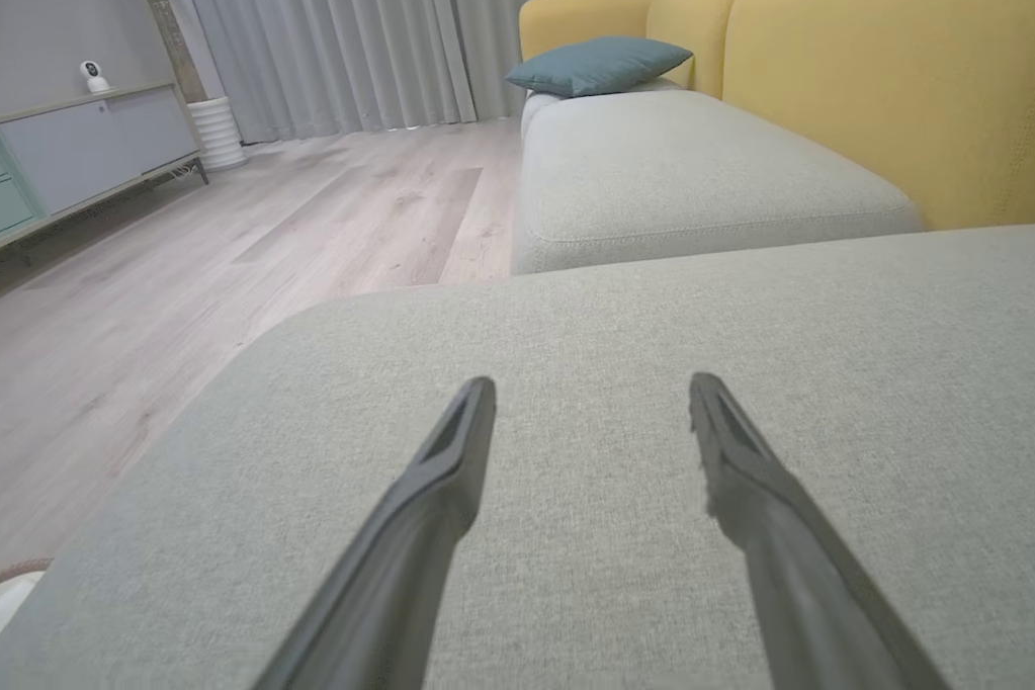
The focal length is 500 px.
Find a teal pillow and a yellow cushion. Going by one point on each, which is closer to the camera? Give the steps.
Teal pillow: pixel (600, 66), depth ≈ 153.9 cm
Yellow cushion: pixel (1018, 84), depth ≈ 54.1 cm
Compare the depths: 54.1 < 153.9
Answer: yellow cushion
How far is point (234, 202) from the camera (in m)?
2.166
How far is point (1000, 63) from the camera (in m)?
0.553
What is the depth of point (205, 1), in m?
2.956
